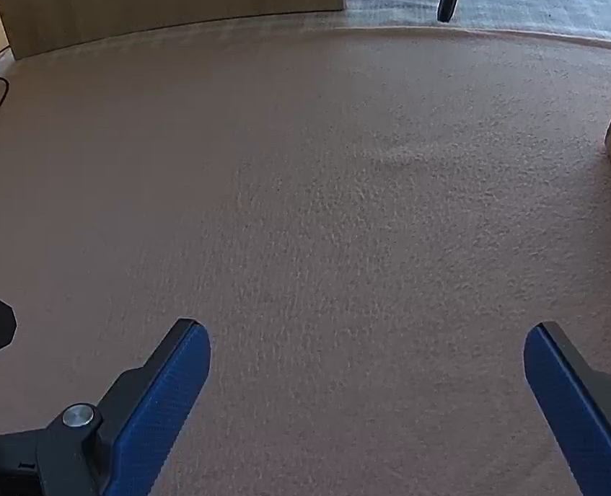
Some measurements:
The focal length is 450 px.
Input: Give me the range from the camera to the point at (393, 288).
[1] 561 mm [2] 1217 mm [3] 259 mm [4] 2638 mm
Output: 3
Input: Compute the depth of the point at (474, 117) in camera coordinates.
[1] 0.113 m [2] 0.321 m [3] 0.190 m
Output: 2
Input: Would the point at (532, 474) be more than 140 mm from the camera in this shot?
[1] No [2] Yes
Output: 2
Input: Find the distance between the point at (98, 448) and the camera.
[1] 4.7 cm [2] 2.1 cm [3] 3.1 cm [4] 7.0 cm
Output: 4
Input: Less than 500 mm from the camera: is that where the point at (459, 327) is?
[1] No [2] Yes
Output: 2
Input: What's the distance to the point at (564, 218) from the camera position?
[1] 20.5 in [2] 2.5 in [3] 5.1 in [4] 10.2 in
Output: 4
